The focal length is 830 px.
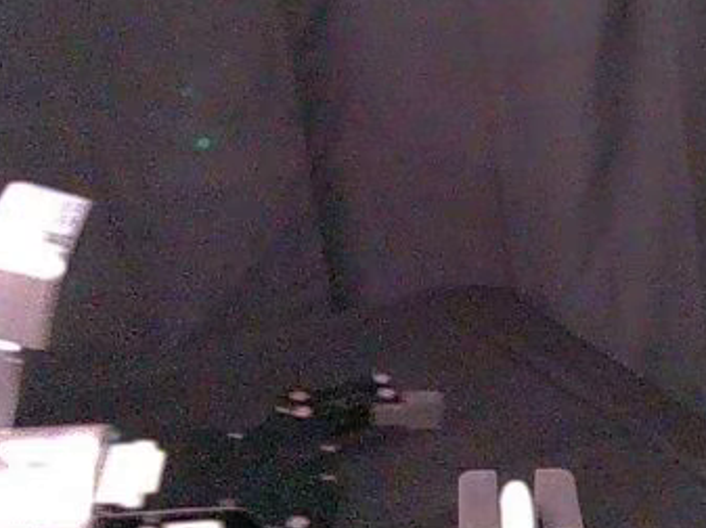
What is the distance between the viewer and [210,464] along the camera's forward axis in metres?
0.39

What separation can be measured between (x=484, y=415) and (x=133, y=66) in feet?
1.42

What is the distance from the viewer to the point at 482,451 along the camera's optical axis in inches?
23.32

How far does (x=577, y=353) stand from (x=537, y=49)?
30.7 centimetres

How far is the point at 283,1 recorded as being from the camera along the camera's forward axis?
0.76m

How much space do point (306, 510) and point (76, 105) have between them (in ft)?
1.69

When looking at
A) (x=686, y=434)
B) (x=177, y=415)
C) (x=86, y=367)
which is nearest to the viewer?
(x=686, y=434)

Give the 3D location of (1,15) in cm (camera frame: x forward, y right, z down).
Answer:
(72.1, -29.6, -21.1)

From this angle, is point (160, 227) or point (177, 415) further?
point (160, 227)

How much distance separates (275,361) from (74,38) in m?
0.34

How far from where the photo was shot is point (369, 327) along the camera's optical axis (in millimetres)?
826

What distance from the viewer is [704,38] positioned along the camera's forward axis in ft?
2.52

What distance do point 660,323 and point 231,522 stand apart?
648 mm

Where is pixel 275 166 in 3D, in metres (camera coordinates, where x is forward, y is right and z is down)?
(0.812, -0.074, -0.095)

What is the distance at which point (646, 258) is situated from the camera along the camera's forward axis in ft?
2.84

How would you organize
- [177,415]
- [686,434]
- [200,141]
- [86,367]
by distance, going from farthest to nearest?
[86,367]
[200,141]
[177,415]
[686,434]

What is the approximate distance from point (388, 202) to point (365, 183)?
0.03 meters

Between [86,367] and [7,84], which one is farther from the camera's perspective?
[86,367]

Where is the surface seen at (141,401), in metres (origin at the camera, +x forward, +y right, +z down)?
(0.766, -0.182, 0.118)

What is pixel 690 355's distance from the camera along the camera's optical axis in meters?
0.89

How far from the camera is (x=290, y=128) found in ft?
2.63

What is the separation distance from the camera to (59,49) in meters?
0.74

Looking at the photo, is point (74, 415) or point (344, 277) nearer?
point (74, 415)
